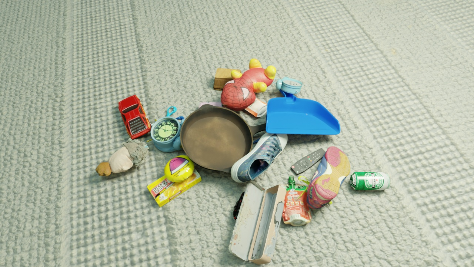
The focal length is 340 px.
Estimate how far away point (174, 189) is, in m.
1.034
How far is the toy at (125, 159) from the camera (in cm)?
107.8
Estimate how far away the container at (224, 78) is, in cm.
125.9
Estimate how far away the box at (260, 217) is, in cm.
92.4
